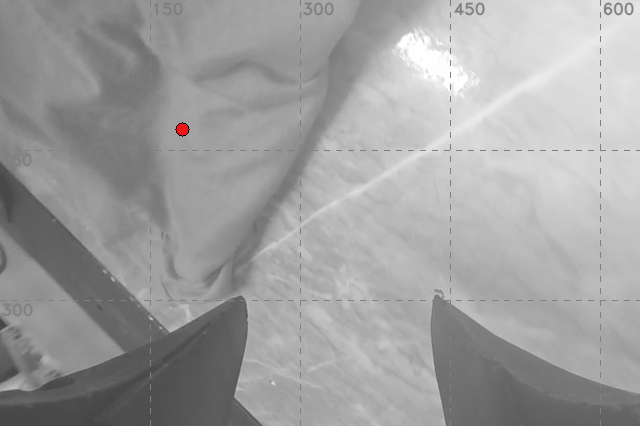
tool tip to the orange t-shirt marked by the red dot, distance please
11.9 centimeters.
